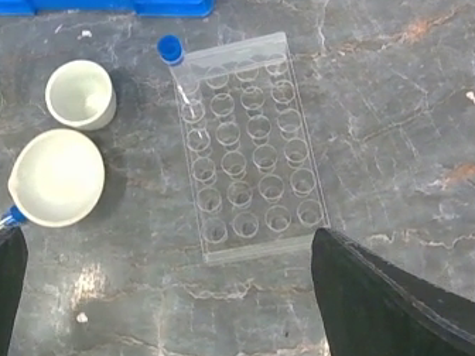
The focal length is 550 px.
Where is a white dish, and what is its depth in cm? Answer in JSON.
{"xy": [55, 184], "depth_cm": 36.9}
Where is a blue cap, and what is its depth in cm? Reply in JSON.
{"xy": [168, 45], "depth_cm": 30.1}
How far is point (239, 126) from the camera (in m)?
0.372
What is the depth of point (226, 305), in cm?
34.6
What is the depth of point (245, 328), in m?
0.341
